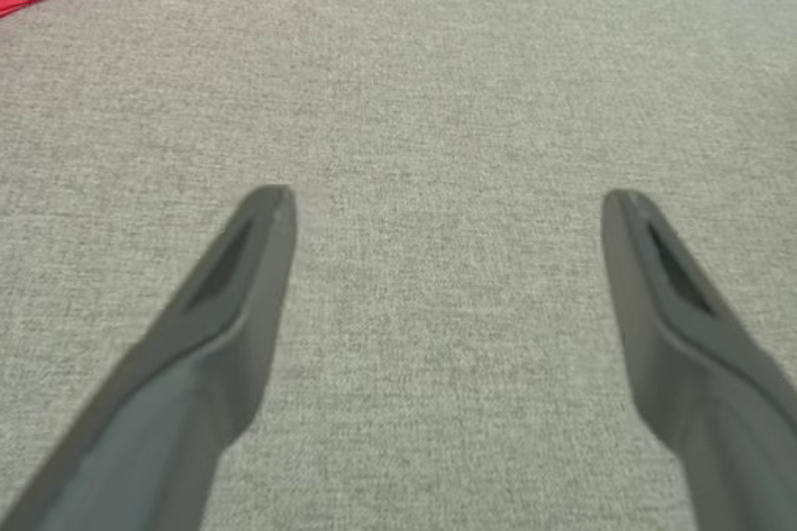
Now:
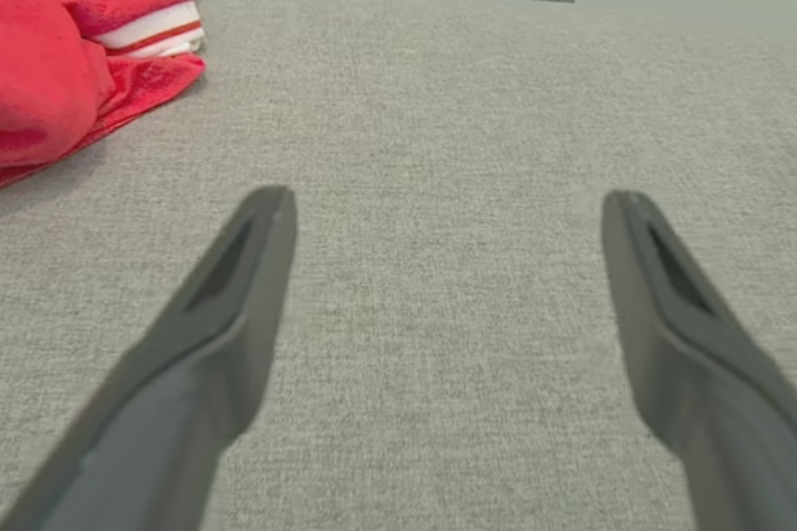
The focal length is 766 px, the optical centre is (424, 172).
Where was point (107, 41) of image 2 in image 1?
out of view
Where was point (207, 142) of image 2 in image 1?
[101, 41]
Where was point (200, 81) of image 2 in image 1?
out of view
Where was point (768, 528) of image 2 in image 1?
on the gripper
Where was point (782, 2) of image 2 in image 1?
out of view
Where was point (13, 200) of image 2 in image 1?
out of view
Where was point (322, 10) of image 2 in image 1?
out of view
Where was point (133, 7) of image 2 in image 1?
out of view
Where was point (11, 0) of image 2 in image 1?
out of view
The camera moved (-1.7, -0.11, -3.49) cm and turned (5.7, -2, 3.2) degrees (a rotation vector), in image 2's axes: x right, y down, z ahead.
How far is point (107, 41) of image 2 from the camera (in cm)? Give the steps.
In image 1: out of view, so can't triangulate
Depth ≈ 32.6 cm
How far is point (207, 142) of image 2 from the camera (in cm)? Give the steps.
In image 1: (101, 41)
Lens distortion: small
Without the rotation = (101, 41) rotated by (-5.7, 2, -3.2) degrees = (131, 137)
Parallax in x = 131 - 207 = -76 px
Pixels from centre = 131 - 424 = -293 px
Depth = (focal length * move right - pixels from centre * move ahead) / parallax = (766 * (-1.7) - (-293) * (-3.49)) / (-76) = (-1302.2 - 1022.57) / (-76) = -2324.77 / (-76) = 30.6 cm
